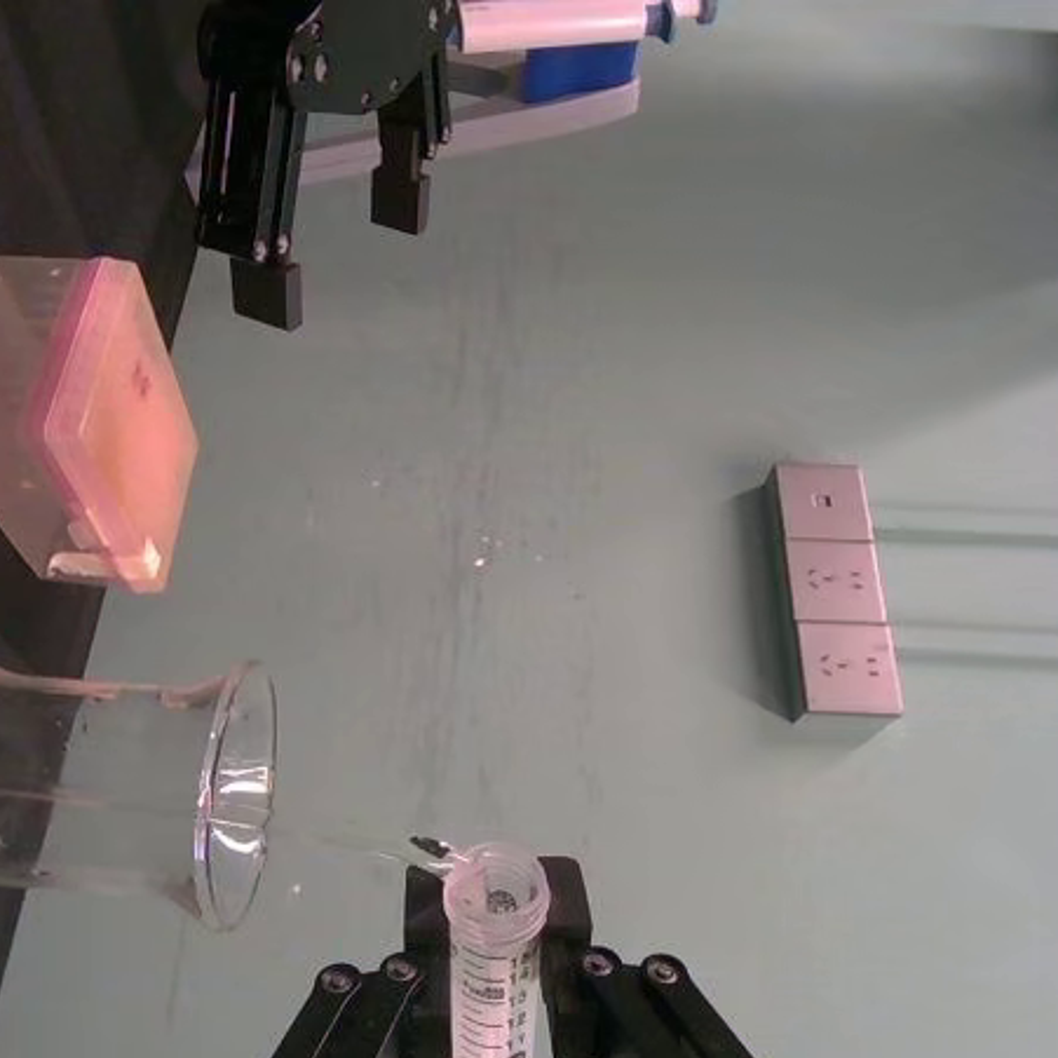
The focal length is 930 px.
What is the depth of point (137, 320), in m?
0.348
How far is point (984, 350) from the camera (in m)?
0.988
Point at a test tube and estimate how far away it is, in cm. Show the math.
Position in the image: (493, 885)
Endpoints: (451, 959), (538, 959)
Apparent span = 538 - 451 = 87 px
Actual span ~ 1.4 cm
Depth = focal length * actual span / apparent span = 930 * 1.4 / 87 = 15.0 cm
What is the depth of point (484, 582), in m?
0.853
